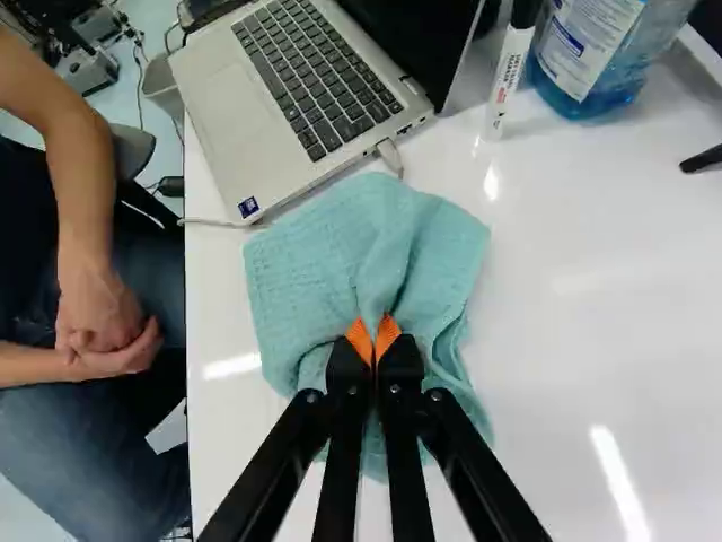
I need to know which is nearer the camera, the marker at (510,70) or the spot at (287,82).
the marker at (510,70)
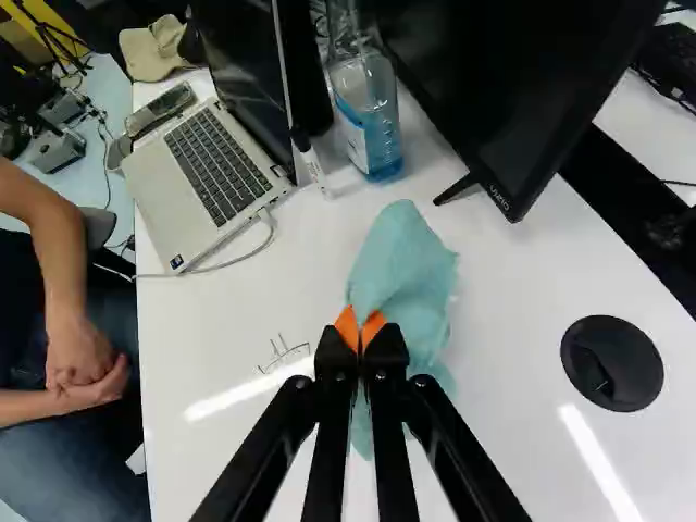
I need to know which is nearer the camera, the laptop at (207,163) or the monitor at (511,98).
the monitor
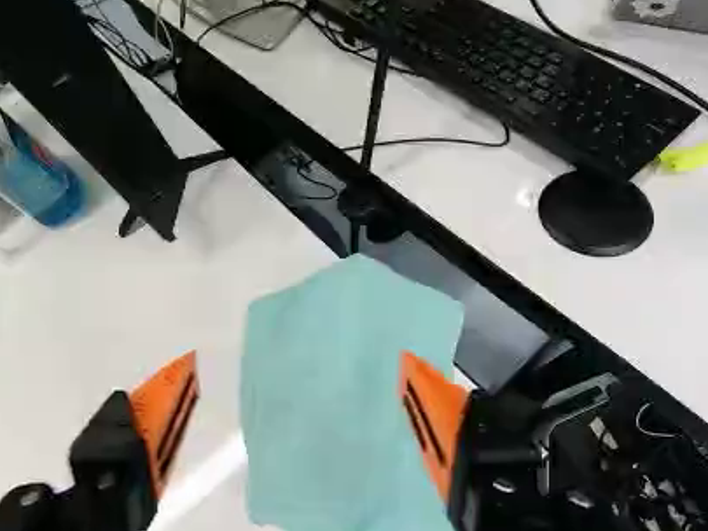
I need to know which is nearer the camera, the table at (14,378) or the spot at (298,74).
the table at (14,378)
